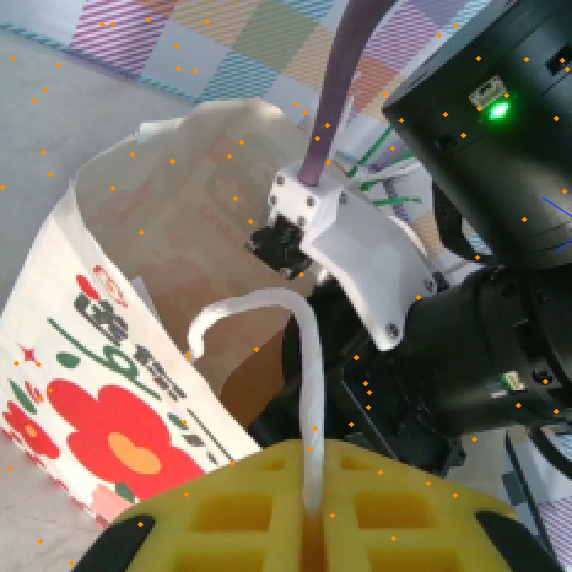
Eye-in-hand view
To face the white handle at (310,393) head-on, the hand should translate 0.000 meters to the left and 0.017 meters up.
